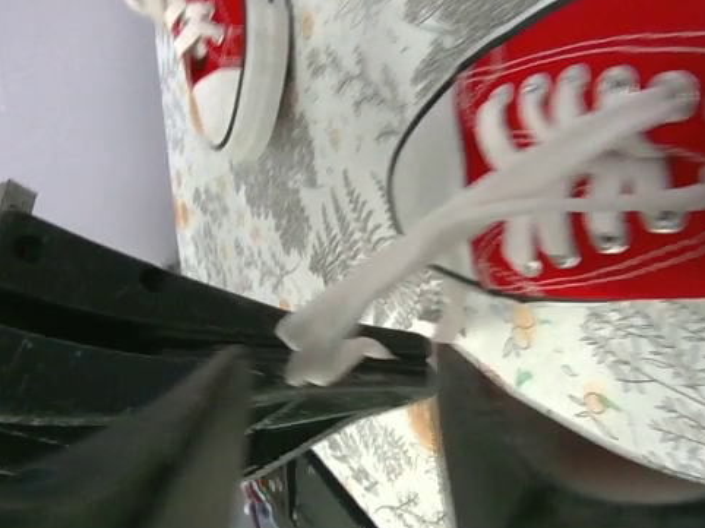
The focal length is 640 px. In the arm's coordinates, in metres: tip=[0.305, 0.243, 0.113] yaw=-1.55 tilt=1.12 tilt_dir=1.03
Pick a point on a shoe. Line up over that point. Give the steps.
Shoe: at (628, 163)
Going straight down, the gripper lands at: (544, 297)
Error right in the picture ≈ 0.029 m
Error up in the picture ≈ 0.044 m
Picture right, in the arm's axes = (cos(yaw), sin(yaw)) = (cos(-1.55), sin(-1.55)) = (0.021, -1.000)
Picture up, in the arm's axes = (-sin(yaw), cos(yaw)) = (1.000, 0.021)
Move = error right × picture right + error up × picture up = 0.029 × (0.021, -1.000) + 0.044 × (1.000, 0.021) = (0.045, -0.028) m
Target = tip + move = (0.305, 0.243) + (0.045, -0.028) = (0.350, 0.215) m
Distance to move = √(0.045² + (-0.028)²) = 0.053 m
Already lined up (within 0.02 m)? 0.053 ≥ 0.02, so no
